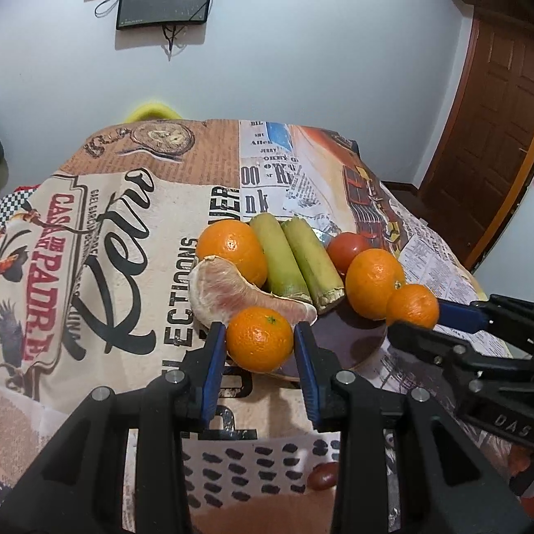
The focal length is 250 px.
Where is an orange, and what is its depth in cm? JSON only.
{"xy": [260, 336], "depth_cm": 10.7}
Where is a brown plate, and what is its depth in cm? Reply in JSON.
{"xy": [351, 336], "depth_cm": 21.1}
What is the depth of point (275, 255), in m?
0.228
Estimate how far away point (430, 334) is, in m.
0.110
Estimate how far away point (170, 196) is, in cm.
32.5
